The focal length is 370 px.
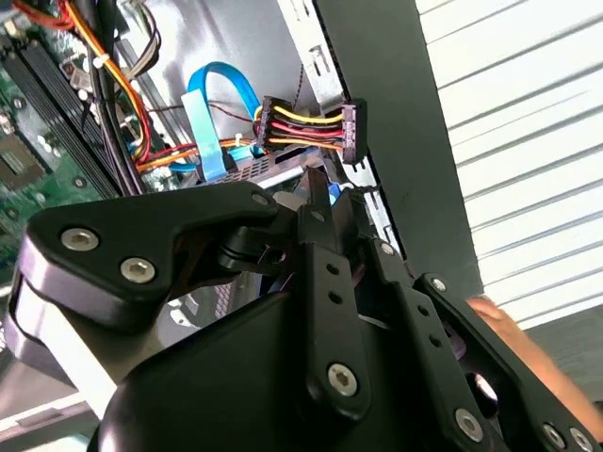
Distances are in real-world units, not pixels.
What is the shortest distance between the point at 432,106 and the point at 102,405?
0.155 metres

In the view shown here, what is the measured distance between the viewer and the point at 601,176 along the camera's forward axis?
1.233ft

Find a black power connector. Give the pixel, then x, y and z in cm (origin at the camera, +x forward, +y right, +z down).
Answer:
(354,132), at (14.8, 2.2, -3.6)

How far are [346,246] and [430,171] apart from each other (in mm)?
68

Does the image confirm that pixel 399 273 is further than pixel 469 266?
No

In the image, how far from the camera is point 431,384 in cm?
7.1

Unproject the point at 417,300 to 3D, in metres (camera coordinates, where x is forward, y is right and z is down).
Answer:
(0.097, 0.031, 0.020)

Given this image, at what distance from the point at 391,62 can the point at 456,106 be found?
8.50 inches

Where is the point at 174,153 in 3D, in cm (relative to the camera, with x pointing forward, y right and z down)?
(26.7, -9.0, -5.1)

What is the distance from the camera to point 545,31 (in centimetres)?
30.6

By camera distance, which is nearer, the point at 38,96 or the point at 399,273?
the point at 399,273

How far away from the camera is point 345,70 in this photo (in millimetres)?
151

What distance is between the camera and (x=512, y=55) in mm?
314

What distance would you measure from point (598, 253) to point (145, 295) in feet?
1.679

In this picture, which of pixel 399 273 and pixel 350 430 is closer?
pixel 350 430

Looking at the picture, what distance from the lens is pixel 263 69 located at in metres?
0.309

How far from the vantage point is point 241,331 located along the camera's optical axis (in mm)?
72

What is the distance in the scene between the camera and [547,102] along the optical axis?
33.6 centimetres
